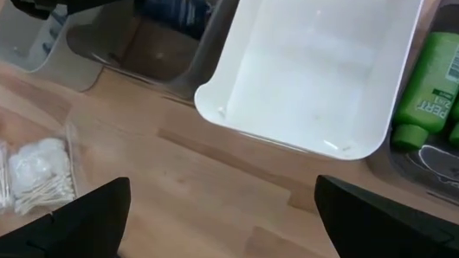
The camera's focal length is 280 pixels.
Length of the straight line joining the green bottle at pixel (438, 76) and the white tray at pixel (308, 68)?
Answer: 105 mm
What is the longest dimension of the green bottle?
Answer: 102 mm
How far back from the lens is the green bottle?
Answer: 227 mm
Distance of the white tray from the lens?
Answer: 285 mm
